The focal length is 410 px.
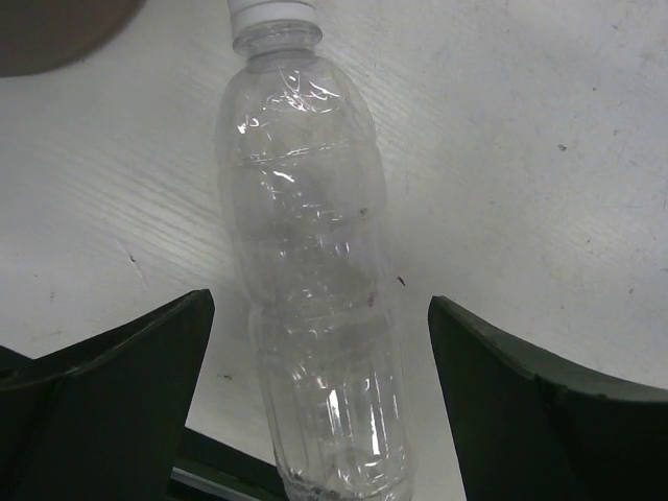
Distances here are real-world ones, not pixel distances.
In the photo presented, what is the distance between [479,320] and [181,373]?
8.9 centimetres

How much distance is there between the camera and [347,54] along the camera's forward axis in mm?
176

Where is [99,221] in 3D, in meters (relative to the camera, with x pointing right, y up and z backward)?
(-0.106, 0.015, -0.187)

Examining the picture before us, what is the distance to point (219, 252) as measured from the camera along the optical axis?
0.192 metres

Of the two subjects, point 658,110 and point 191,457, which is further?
point 191,457

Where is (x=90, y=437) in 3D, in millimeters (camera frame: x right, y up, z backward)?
(-46, -35, -78)

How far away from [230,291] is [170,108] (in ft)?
0.284

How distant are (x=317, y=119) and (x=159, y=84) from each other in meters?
0.071

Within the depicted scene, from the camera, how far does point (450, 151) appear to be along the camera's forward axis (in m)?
0.187

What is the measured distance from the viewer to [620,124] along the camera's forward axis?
0.188 metres

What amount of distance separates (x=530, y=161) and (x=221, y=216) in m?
0.146

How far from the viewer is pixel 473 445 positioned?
0.103 m

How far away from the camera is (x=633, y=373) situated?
21.6 centimetres

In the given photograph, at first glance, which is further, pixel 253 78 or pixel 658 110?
pixel 658 110

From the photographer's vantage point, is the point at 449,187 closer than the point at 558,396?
No

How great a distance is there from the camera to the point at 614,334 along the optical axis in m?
0.211

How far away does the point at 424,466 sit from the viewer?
8.77 inches

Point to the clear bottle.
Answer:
(313, 292)
